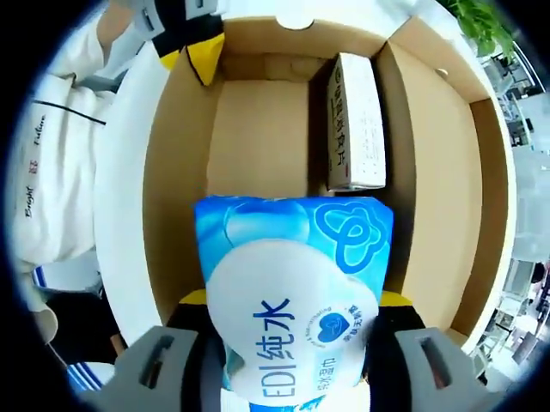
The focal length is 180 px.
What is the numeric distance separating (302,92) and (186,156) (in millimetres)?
136

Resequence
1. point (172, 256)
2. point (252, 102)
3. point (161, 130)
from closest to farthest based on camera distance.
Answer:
1. point (161, 130)
2. point (172, 256)
3. point (252, 102)

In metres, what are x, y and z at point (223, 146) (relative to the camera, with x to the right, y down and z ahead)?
(-0.065, -0.062, 0.162)

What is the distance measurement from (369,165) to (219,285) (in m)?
0.11

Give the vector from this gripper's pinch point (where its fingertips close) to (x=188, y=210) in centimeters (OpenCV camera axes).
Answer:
(-9.2, -5.4, 0.3)

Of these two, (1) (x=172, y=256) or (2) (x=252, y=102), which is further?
(2) (x=252, y=102)

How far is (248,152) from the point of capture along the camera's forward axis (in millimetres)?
165

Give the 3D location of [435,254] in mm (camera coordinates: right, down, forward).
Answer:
(103, 32, 95)

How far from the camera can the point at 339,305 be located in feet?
0.21

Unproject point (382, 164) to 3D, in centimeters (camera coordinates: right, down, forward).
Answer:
(6.3, -3.1, 10.9)

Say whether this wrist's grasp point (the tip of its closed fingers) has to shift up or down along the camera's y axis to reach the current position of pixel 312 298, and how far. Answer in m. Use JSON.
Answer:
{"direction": "up", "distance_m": 0.022}

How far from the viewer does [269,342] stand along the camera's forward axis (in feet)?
0.20

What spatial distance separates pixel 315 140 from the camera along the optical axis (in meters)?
0.17

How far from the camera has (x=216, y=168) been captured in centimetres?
16.3

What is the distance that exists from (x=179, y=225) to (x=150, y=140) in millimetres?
66

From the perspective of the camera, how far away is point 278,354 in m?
0.06

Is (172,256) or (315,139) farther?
(315,139)

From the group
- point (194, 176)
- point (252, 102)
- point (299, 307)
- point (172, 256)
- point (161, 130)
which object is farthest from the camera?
point (252, 102)

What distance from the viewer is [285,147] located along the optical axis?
16.8cm

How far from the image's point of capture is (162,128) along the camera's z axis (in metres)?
0.08

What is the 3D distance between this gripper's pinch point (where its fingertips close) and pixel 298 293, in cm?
7.0

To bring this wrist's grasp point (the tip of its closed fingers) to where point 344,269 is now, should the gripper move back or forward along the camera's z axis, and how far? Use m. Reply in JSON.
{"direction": "back", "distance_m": 0.058}

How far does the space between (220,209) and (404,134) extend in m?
0.12

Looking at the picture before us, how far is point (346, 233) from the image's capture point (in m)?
0.07

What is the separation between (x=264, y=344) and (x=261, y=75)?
0.22 metres

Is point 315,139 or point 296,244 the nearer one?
point 296,244

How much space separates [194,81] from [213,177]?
0.304 ft
